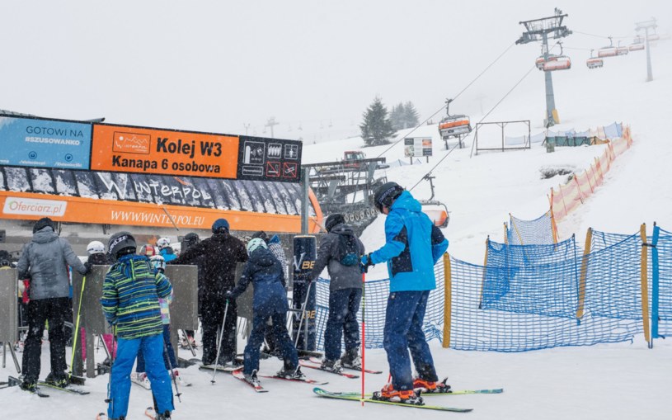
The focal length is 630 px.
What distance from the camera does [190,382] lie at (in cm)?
690

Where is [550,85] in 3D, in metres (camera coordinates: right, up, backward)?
(19.88, 11.55, -58.19)

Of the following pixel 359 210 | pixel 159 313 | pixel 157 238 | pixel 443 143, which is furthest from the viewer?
pixel 443 143

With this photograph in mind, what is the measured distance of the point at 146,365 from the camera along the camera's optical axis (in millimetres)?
5137

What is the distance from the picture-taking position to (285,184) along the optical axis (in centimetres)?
2183

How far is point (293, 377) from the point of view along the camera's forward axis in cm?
697

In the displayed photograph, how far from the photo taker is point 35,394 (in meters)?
6.20

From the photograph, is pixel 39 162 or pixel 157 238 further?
pixel 157 238

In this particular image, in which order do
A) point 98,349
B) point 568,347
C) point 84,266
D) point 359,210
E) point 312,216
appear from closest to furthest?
point 84,266 → point 568,347 → point 98,349 → point 312,216 → point 359,210

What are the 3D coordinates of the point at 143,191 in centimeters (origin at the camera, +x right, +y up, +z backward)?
(-549, 52, -1794)

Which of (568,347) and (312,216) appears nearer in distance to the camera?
(568,347)

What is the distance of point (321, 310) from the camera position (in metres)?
9.98

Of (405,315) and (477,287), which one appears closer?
(405,315)

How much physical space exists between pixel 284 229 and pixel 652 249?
14197 millimetres

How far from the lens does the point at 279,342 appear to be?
275 inches

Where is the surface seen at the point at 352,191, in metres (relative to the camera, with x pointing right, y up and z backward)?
(0.80, 0.92, -30.55)

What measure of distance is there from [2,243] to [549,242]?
13541mm

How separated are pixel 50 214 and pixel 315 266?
10927 millimetres

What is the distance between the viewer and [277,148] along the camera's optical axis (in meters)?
11.8

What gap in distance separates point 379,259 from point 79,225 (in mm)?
12975

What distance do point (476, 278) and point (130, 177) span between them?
10.8 metres

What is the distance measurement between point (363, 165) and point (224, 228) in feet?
75.2

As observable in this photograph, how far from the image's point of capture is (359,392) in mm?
6375
